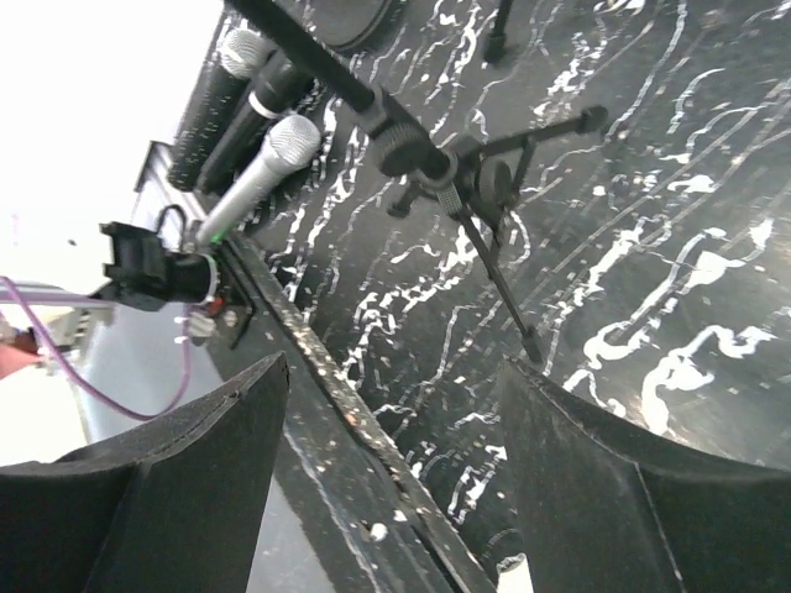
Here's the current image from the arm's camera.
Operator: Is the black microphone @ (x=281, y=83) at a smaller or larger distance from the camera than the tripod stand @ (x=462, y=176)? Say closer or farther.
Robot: farther
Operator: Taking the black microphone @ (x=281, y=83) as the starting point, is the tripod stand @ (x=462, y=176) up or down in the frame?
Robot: down
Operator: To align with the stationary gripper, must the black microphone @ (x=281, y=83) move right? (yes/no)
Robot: yes
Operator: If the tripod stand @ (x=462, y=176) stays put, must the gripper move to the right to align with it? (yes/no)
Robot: yes
